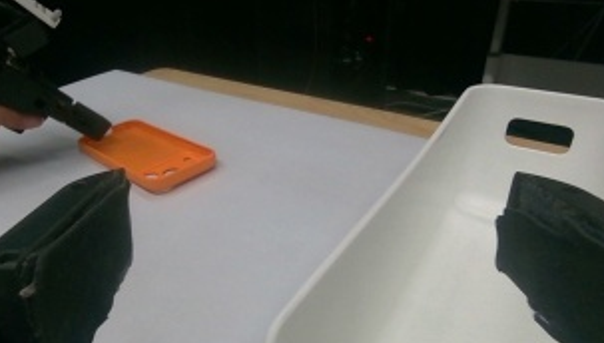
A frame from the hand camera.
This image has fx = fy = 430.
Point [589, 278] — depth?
7.3 cm
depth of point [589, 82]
151.6 cm
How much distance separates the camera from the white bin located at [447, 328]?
24.7 cm
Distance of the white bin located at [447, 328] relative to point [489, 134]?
15.1 cm
